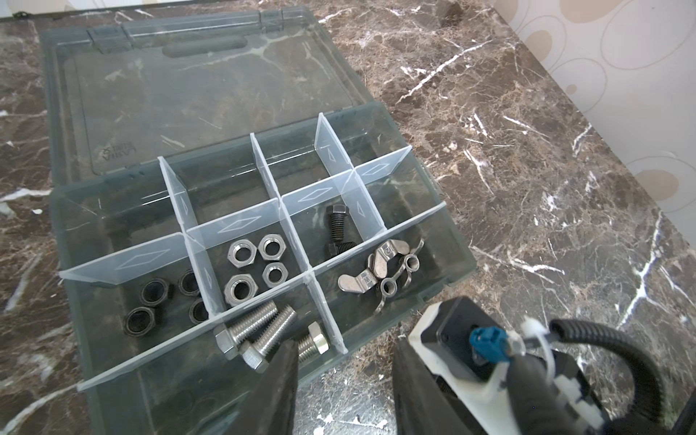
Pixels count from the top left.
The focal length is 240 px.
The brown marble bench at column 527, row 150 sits 0.38 m from the camera.
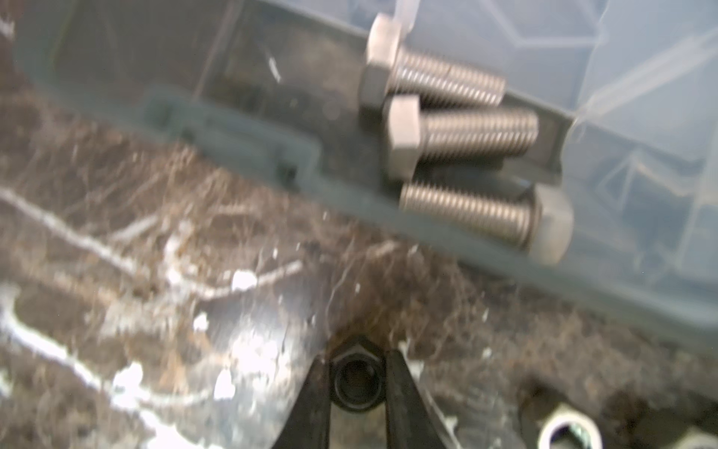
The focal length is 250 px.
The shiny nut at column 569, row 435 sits 0.09 m from the camera.
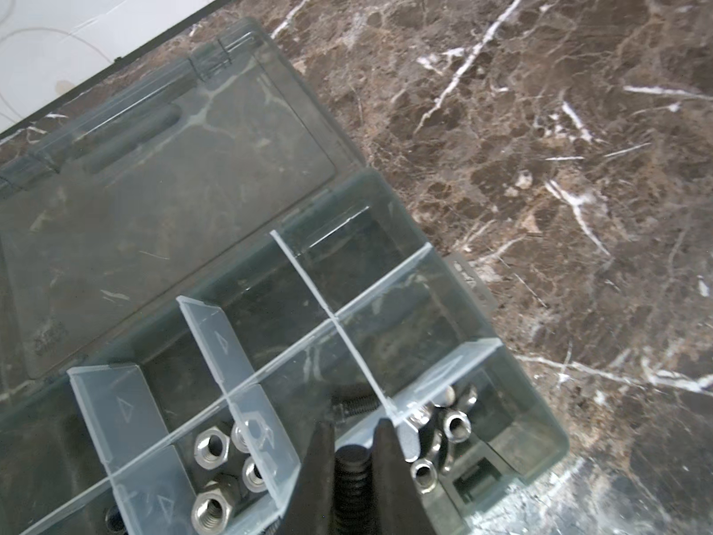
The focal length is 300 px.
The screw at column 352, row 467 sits 0.08 m from the camera.
